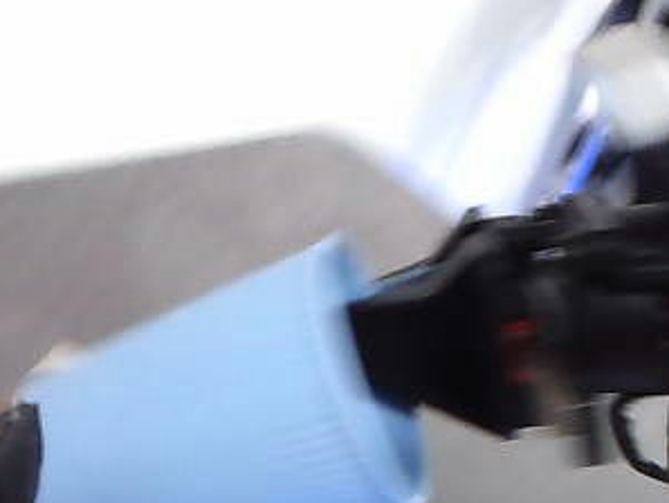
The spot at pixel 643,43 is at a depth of 352mm.
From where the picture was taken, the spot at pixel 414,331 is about 344mm away.
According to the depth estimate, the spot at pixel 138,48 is 1018mm from the camera.
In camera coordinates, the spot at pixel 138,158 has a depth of 1047mm.
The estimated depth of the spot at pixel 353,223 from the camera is 1054mm.
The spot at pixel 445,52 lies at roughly 1374mm from the camera.
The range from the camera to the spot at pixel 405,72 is 1341mm.
